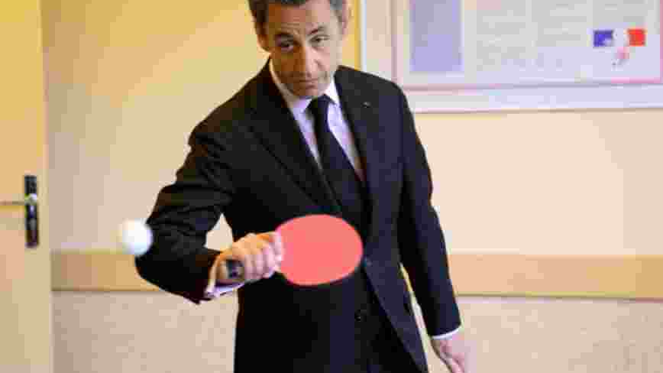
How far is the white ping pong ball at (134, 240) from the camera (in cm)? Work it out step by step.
Opposite edges: (136, 218), (136, 257)
True size ≈ 5.8 cm
Size in the image = 257 - 218 = 39 px
Focal length ≈ 1210 px
Depth = focal length × true size / size in the image = 1210 × 5.8 / 39 = 179.9 cm
